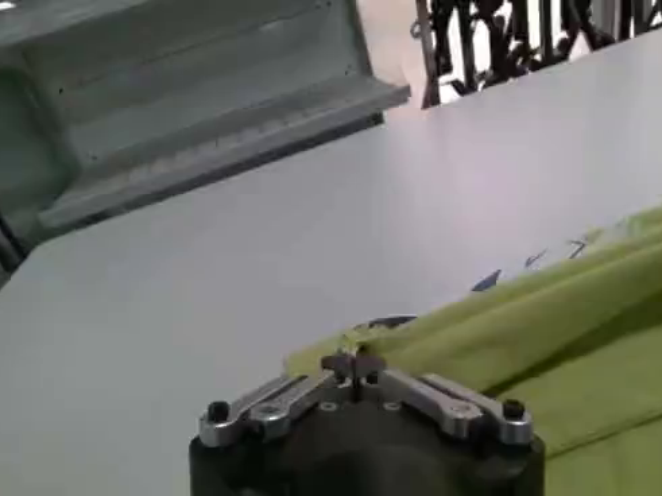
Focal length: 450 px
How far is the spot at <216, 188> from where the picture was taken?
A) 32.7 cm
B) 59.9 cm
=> B) 59.9 cm
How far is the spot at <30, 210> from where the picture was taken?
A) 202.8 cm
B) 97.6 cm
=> B) 97.6 cm
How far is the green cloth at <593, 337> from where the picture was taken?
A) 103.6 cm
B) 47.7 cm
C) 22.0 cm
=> C) 22.0 cm
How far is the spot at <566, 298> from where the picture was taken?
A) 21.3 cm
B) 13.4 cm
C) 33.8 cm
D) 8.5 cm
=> A) 21.3 cm
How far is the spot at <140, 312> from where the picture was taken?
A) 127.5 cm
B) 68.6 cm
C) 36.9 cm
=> C) 36.9 cm
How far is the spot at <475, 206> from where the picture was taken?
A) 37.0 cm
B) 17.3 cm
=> A) 37.0 cm
